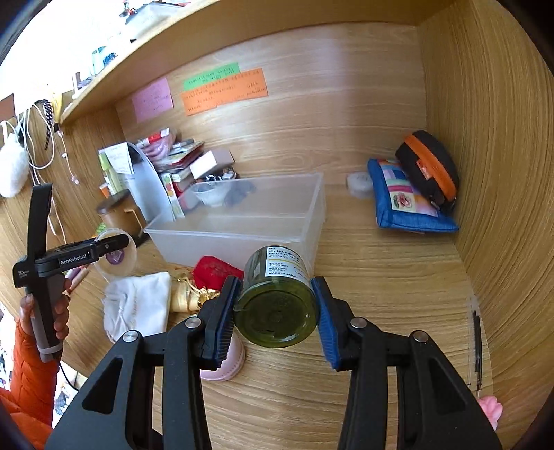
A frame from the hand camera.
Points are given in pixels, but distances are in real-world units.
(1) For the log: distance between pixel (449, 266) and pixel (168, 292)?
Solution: Approximately 0.370 m.
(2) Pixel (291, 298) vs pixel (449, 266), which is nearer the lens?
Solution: Pixel (291, 298), by the look of it.
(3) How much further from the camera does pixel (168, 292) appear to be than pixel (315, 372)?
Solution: My estimate is 0.071 m.
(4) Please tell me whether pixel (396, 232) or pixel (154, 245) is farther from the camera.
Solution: Farther: pixel (154, 245)
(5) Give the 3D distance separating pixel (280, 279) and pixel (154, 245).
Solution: Around 0.392 m, point to point.
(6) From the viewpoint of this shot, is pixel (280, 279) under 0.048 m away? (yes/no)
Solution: no
